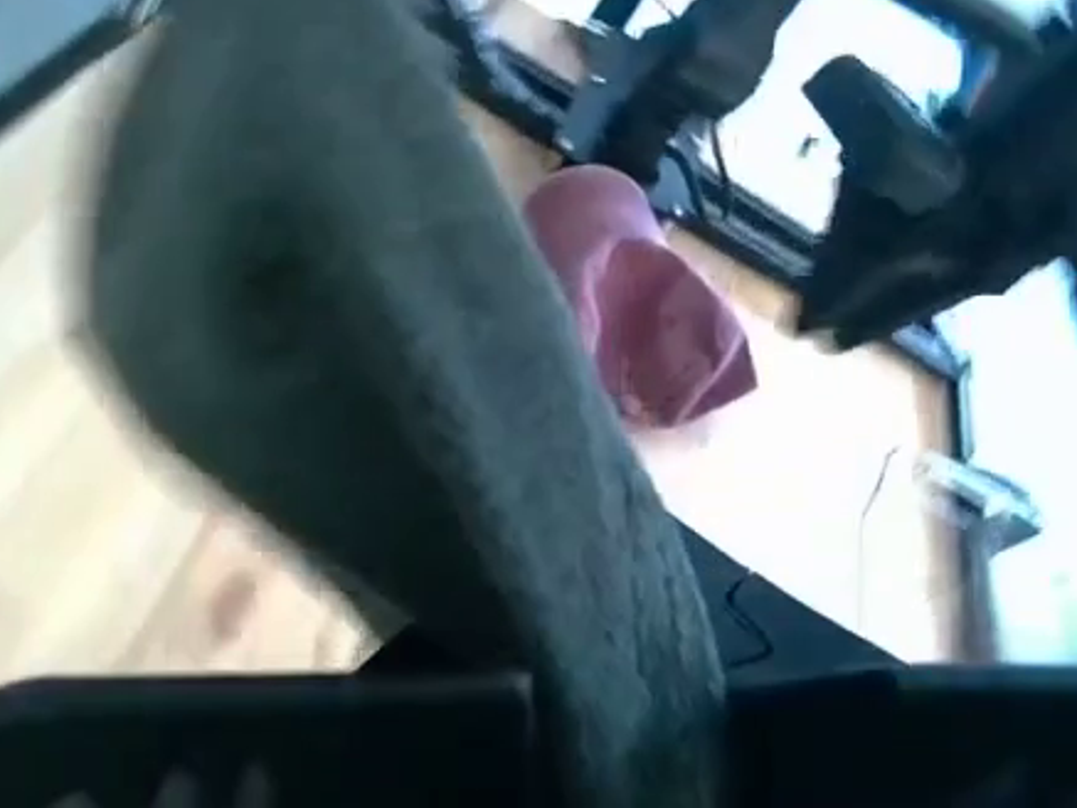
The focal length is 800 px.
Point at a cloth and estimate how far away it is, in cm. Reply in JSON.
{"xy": [659, 326], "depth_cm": 56.0}
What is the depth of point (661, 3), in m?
0.59
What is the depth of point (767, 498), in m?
0.58
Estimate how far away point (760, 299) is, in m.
0.70
